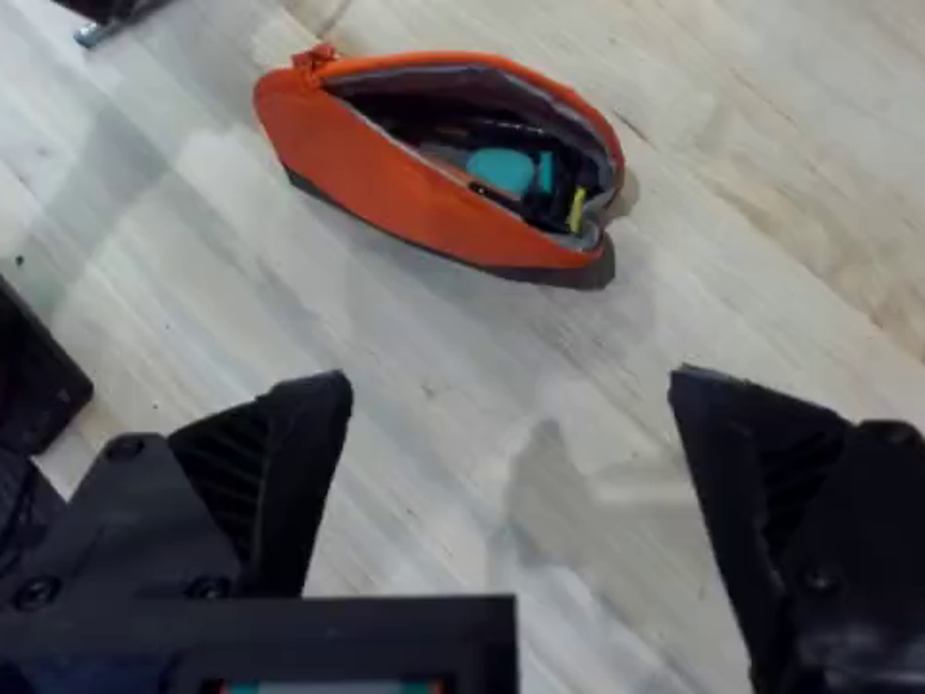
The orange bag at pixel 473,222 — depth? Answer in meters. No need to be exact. 0.37
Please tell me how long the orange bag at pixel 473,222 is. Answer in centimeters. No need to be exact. 21
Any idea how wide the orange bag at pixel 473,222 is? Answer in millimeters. 111
